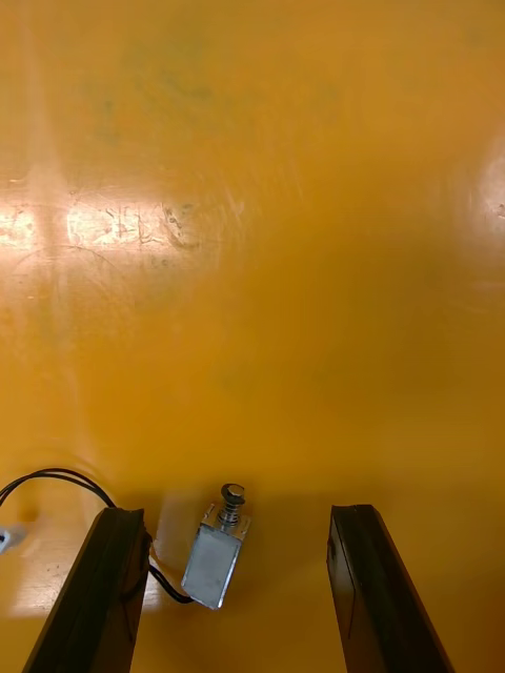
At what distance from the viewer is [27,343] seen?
3.76 inches

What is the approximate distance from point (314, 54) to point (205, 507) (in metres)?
0.108

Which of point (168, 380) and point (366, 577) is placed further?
point (168, 380)

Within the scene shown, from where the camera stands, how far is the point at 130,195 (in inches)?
3.57

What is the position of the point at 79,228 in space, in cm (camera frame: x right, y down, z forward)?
(-3.6, -2.2, 9.2)

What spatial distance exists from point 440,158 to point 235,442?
0.267ft

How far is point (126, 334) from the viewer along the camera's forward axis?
96mm

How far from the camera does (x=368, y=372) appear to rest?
3.95 inches

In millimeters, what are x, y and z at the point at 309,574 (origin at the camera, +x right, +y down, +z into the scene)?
(18, 66, 110)

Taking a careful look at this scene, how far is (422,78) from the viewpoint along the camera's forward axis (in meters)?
0.089

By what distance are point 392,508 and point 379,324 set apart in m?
0.049

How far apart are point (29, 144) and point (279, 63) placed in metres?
0.056

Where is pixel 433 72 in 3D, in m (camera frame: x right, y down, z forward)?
(0.042, -0.055, 0.089)

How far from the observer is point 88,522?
0.104m

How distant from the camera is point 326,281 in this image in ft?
0.315

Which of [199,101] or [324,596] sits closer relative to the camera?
[199,101]

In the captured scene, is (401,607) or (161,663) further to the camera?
(161,663)

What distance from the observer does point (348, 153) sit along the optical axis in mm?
91

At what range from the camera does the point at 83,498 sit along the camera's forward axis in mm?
103

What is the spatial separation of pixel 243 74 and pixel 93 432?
8.8cm

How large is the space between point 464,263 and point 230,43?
7.1cm
